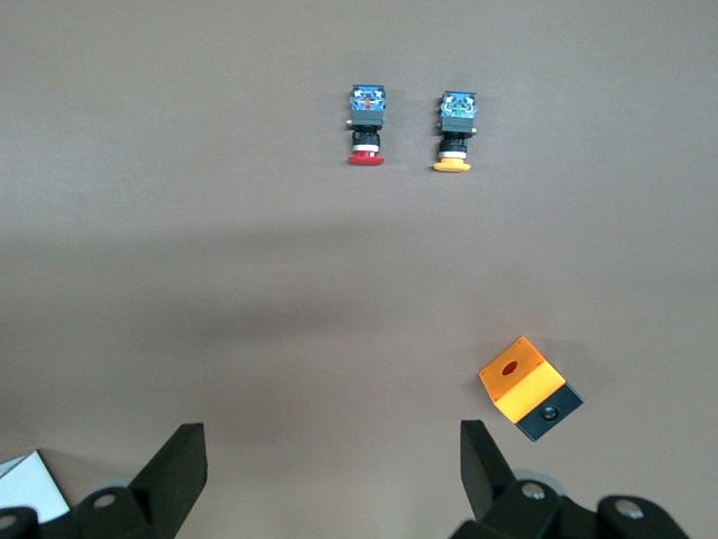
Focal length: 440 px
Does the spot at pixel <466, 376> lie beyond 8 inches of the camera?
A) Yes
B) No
A
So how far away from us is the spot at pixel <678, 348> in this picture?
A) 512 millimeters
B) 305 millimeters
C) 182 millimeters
A
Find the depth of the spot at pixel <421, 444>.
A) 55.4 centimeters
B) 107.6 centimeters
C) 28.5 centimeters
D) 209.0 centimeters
A
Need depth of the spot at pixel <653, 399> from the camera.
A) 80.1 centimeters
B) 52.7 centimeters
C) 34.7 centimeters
B
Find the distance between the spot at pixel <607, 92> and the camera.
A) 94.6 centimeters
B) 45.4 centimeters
B
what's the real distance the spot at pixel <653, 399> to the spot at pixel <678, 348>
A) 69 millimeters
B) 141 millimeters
A
